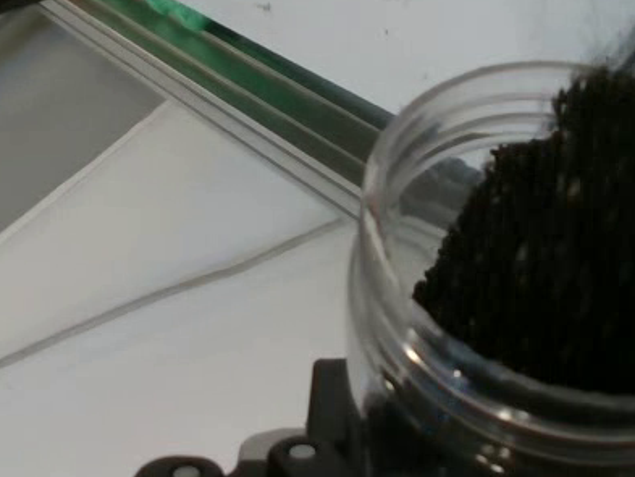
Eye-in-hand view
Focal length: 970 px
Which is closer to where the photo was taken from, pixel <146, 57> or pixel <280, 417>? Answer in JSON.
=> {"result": "pixel <280, 417>"}
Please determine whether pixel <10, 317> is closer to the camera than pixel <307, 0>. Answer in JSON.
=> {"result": false}
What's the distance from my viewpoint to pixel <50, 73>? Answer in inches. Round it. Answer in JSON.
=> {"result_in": 40}
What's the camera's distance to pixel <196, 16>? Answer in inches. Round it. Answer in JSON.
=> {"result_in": 33}
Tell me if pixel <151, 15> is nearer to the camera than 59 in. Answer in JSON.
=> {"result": true}
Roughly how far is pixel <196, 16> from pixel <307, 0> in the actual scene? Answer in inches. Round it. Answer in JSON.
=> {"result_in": 13}
